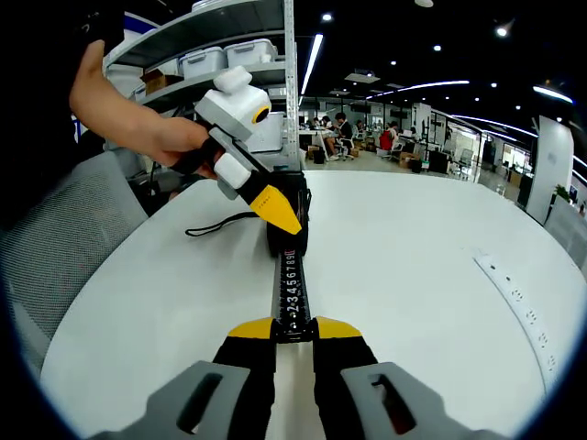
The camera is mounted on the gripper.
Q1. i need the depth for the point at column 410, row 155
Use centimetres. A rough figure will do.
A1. 380 cm

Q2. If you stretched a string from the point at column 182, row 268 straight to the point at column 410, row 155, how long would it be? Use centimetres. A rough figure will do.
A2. 489 cm

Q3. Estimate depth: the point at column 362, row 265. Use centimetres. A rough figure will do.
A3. 20 cm

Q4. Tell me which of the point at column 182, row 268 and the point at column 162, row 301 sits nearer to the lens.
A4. the point at column 162, row 301

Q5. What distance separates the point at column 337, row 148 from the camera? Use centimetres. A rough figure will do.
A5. 418 cm

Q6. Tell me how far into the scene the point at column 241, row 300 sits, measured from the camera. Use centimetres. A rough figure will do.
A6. 16 cm

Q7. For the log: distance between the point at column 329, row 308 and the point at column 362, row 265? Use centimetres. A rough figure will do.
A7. 7 cm

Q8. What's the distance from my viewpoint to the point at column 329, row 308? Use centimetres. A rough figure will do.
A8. 15 cm

